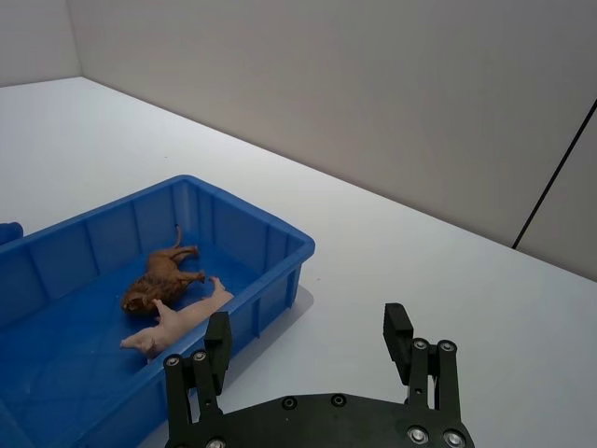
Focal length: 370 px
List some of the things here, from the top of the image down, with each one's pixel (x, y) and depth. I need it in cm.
- brown lion figurine: [162, 280], 32.7 cm
- blue object: [66, 380], 27.2 cm

